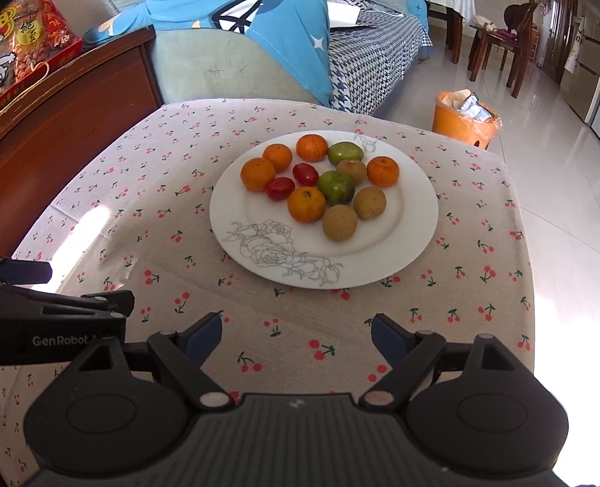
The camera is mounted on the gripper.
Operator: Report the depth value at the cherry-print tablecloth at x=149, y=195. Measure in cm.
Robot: 27.8 cm
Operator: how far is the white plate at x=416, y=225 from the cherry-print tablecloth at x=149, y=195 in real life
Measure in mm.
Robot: 273 mm
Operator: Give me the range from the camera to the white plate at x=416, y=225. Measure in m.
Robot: 0.213 m
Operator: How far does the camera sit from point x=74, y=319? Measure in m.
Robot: 0.076 m
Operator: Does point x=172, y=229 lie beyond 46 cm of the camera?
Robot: no
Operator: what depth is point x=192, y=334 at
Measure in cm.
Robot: 9.6 cm
